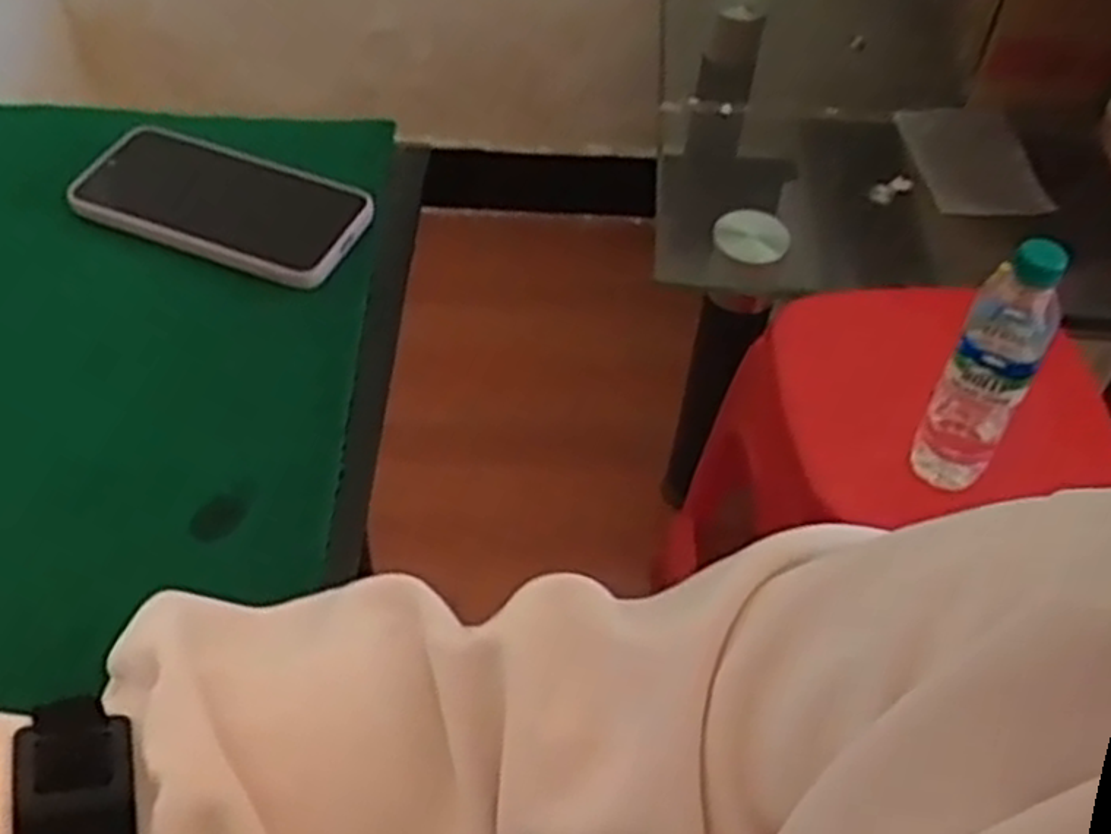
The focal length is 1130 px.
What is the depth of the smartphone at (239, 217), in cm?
63.2
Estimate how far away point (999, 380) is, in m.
0.830
